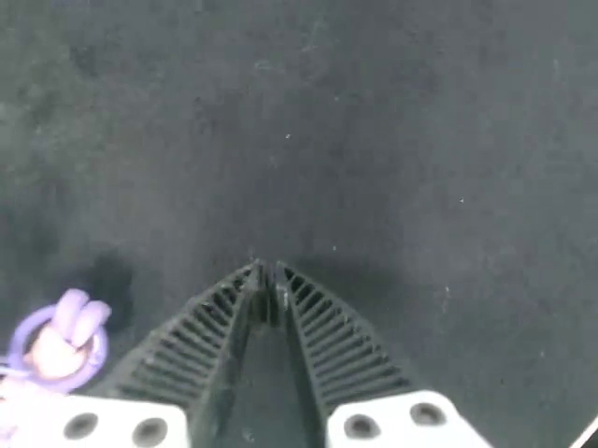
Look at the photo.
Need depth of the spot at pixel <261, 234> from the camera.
0.148 m
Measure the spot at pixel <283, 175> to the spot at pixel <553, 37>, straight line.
0.105 m
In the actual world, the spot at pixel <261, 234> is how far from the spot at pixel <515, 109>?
0.103 m
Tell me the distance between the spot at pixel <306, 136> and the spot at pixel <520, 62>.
0.079 m
